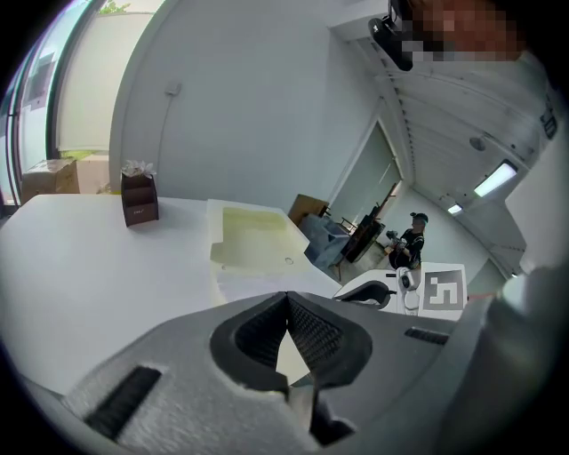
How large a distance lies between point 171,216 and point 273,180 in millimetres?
1001

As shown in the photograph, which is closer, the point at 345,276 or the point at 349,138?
the point at 349,138

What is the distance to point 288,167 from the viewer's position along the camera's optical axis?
122.7 cm

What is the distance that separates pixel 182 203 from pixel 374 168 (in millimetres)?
3003

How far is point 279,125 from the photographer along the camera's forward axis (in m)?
0.933

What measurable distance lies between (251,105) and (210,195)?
754 millimetres

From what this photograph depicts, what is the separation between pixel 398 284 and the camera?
160 millimetres

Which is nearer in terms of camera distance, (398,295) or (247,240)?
(398,295)

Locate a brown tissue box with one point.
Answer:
(140, 200)

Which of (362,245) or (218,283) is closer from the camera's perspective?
(218,283)

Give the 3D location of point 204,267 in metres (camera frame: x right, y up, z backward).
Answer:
(-0.188, -0.097, -0.279)

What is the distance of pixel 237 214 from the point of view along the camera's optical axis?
47.2cm

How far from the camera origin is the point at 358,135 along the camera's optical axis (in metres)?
1.394

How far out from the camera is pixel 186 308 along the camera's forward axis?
0.191 m

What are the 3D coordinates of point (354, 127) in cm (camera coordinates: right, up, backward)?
(83.1, 118.4, -128.2)

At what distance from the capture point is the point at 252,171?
106.9cm

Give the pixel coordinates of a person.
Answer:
(412, 238)

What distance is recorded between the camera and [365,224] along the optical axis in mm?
1978

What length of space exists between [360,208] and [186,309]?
3.388m
